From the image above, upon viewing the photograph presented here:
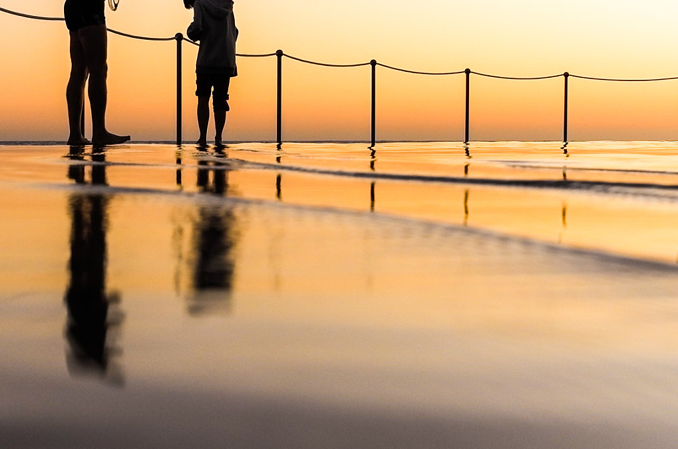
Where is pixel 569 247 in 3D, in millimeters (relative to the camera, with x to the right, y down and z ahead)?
(382, 37, 1837)

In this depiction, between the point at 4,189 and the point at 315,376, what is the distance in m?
2.38

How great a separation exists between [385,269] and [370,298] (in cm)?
27

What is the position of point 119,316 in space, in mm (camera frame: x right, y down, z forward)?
(-223, 93, 1110)

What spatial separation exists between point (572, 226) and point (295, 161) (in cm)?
342

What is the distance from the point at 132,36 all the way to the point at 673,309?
8910 mm

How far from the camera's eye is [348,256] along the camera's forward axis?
1679 mm

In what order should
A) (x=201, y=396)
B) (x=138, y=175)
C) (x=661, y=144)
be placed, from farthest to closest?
(x=661, y=144)
(x=138, y=175)
(x=201, y=396)

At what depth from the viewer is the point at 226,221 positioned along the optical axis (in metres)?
2.22

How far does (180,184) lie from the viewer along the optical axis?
3.39m

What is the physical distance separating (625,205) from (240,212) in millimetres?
1043

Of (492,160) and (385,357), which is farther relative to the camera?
(492,160)

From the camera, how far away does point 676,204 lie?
2.90m

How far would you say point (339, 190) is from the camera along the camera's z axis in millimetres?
3361

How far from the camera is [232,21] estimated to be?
8430mm

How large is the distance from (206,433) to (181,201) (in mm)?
2091

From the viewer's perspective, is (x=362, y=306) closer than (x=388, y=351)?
No

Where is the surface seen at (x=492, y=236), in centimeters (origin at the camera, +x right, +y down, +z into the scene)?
(28, 2, 200)

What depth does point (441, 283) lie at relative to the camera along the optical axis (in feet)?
4.56

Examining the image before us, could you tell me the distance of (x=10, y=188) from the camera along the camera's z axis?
3.08 meters

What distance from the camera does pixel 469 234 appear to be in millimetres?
2027

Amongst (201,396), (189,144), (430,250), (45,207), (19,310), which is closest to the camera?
(201,396)
